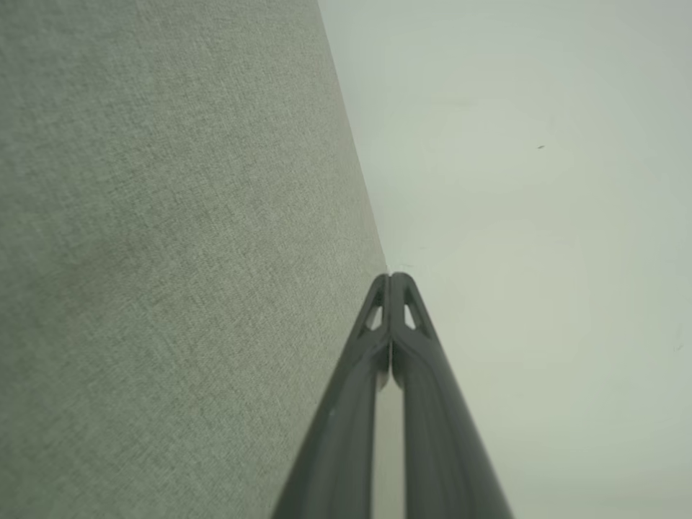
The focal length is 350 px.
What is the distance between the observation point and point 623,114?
38.3cm

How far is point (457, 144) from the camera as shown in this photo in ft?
1.491

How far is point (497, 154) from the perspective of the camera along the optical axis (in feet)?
1.455

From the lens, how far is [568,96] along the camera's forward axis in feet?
1.297

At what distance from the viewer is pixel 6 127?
4.90 inches

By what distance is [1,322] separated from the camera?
11.6 centimetres
